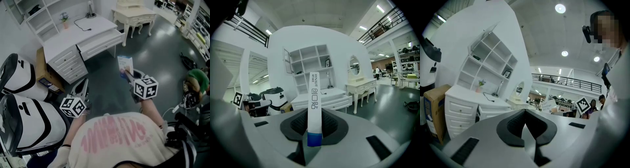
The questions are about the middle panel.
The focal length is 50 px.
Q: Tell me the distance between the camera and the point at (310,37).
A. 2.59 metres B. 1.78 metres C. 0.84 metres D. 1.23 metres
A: D
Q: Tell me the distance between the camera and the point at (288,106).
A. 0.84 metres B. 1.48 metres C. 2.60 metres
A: A
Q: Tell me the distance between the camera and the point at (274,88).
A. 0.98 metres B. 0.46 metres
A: A
